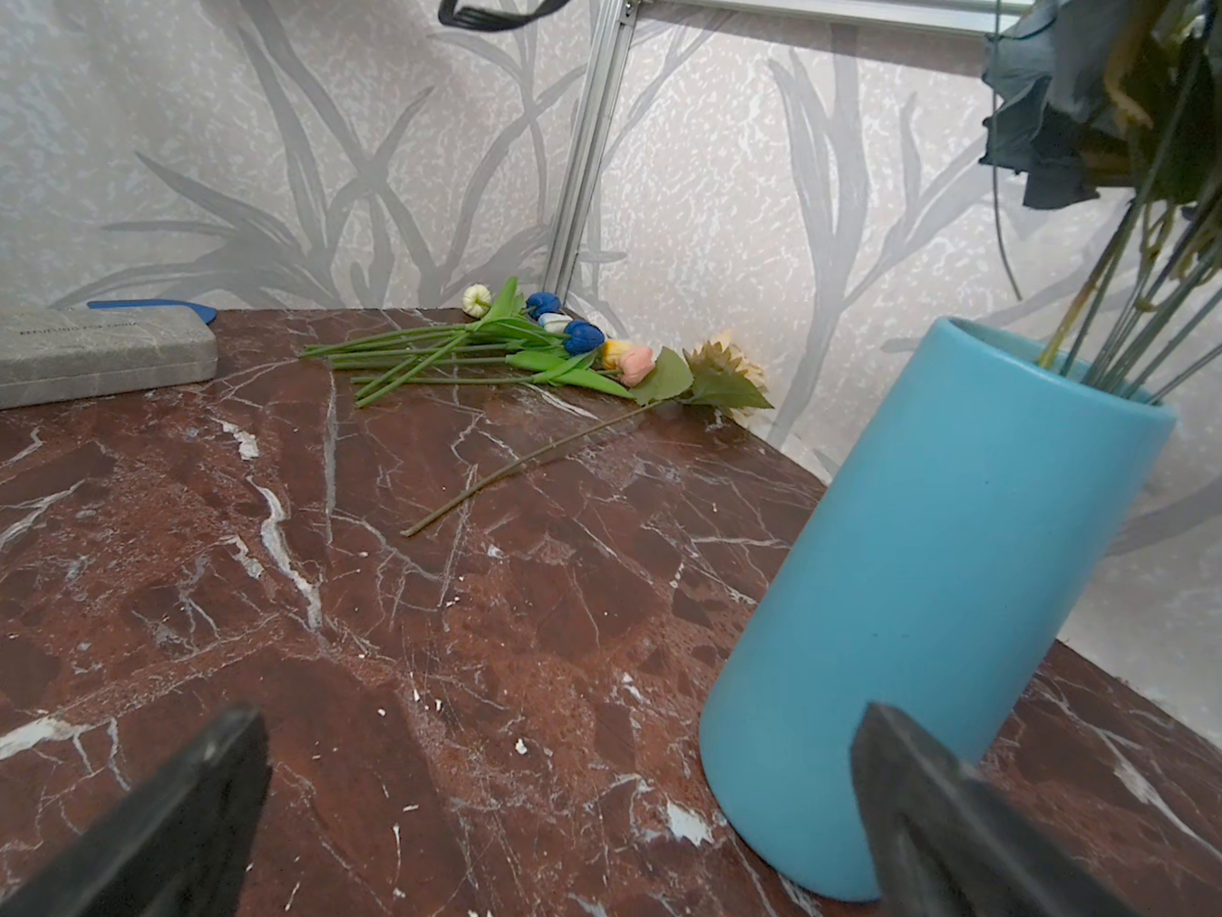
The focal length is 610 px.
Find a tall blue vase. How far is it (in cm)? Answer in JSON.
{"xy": [916, 603], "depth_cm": 20.9}
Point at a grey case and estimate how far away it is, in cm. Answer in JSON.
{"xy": [4, 358], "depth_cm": 38.0}
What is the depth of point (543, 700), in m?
0.305
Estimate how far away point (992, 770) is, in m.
0.339
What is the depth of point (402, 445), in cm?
46.6
